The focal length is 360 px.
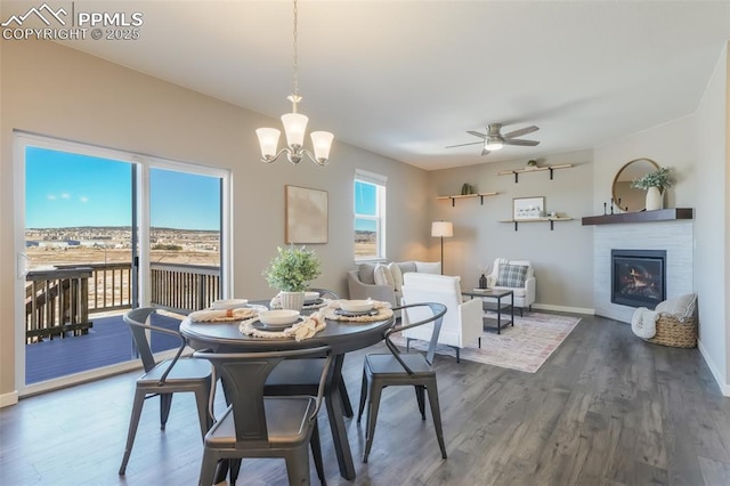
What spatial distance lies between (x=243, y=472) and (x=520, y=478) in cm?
143

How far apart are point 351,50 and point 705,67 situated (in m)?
3.11

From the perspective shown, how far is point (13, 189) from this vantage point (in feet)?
8.62

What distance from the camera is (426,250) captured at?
764 cm

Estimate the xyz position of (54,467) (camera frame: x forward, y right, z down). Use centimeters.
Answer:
(191, -165, 119)

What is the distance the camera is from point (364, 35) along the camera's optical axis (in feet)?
8.57

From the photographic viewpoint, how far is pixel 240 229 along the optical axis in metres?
4.05

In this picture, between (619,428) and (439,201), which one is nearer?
(619,428)

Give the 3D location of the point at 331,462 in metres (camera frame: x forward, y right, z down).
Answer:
(1.98, -0.19, 1.21)

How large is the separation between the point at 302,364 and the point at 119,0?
2.54 m

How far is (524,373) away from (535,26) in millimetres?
2829

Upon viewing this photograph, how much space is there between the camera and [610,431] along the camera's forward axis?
228 centimetres

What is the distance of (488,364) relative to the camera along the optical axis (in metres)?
3.53

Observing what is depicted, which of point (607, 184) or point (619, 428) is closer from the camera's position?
point (619, 428)

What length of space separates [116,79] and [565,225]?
646 centimetres

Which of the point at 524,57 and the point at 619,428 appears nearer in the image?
the point at 619,428

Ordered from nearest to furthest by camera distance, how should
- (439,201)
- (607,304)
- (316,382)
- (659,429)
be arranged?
(316,382) < (659,429) < (607,304) < (439,201)

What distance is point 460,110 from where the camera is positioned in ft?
13.5

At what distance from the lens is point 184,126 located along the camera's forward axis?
11.7 feet

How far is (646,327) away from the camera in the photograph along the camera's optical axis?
4273 mm

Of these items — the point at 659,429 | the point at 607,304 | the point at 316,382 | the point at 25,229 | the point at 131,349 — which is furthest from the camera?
the point at 607,304

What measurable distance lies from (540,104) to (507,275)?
299 centimetres

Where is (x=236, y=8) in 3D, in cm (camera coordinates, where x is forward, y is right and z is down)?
(233, -83, -152)
